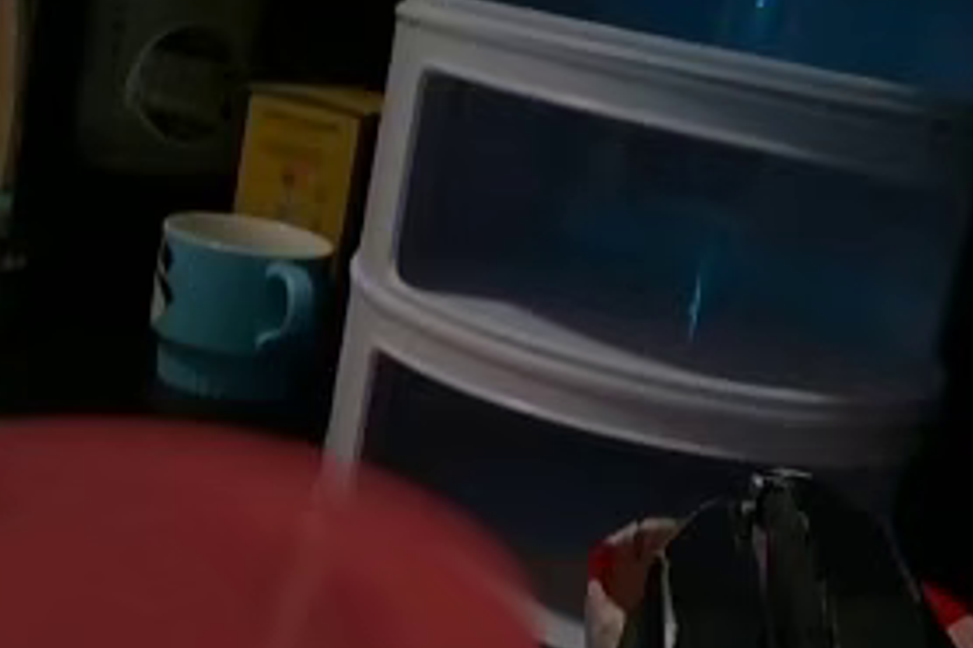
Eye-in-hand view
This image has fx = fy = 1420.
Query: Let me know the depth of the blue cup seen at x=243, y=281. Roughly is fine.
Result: About 67 centimeters.
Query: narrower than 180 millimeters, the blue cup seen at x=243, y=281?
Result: yes
